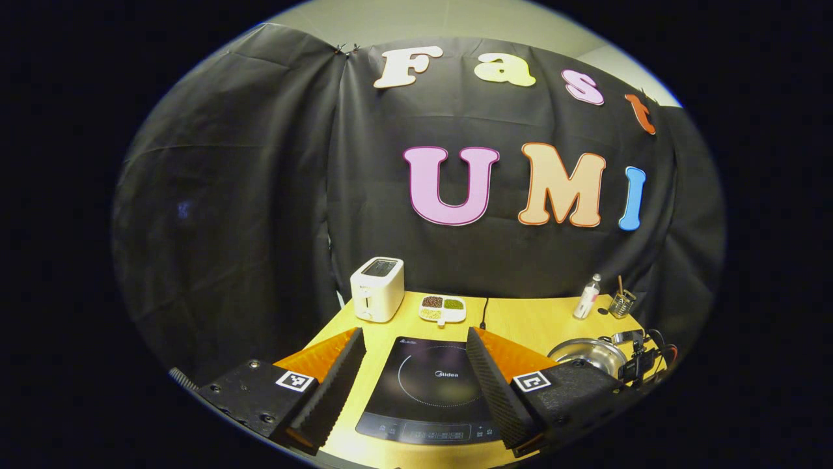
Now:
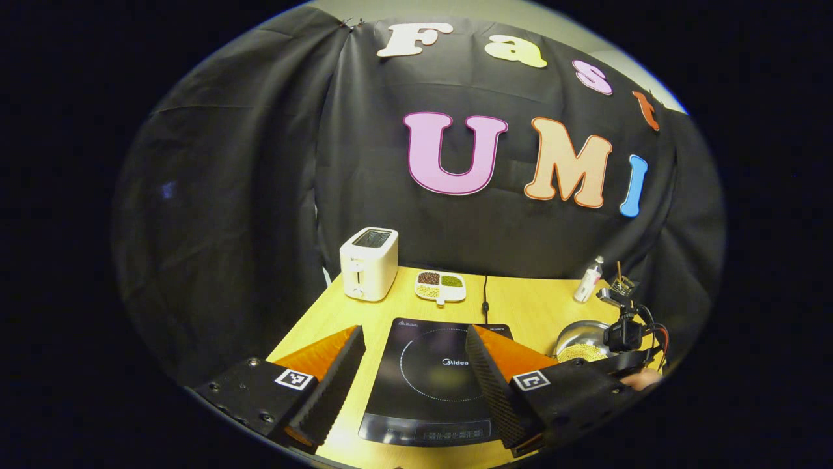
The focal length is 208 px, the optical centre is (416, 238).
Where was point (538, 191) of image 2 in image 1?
[532, 216]
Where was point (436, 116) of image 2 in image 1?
[433, 150]
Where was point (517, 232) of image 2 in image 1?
[514, 256]
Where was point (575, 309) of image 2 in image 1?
[574, 326]
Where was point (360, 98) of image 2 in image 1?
[362, 134]
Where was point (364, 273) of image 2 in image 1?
[372, 299]
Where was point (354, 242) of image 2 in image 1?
[363, 271]
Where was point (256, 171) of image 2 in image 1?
[272, 207]
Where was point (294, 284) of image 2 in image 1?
[311, 307]
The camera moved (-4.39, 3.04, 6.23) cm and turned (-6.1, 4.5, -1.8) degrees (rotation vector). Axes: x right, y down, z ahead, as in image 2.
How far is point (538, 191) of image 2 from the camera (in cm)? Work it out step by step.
Same point in image 1: (532, 216)
Lens distortion: too large to triangulate
Depth by eye ≈ 54.0 cm
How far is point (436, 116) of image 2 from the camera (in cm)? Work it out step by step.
Same point in image 1: (433, 150)
Lens distortion: too large to triangulate
Depth by eye ≈ 53.1 cm
